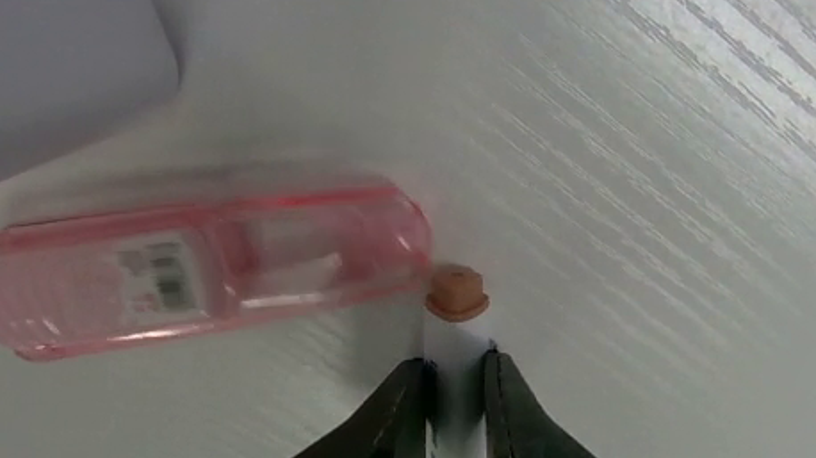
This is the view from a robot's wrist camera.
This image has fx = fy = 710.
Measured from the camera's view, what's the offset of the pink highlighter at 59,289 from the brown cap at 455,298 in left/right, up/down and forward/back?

7.4 cm to the left; 0.2 cm up; 0.9 cm back

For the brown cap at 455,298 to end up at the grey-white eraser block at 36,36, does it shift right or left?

left

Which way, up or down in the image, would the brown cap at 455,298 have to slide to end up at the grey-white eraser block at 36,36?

up

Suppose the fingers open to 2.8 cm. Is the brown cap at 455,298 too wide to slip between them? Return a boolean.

false

